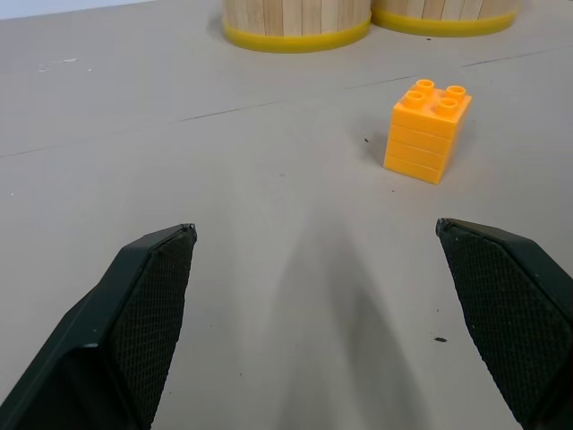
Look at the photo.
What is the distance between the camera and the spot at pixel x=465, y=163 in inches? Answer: 7.9 in
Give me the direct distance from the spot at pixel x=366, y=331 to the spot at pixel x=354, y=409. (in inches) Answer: 1.1 in
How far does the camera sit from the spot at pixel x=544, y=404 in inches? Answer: 2.4 in
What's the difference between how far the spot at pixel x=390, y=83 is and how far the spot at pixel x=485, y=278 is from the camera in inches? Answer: 7.8 in
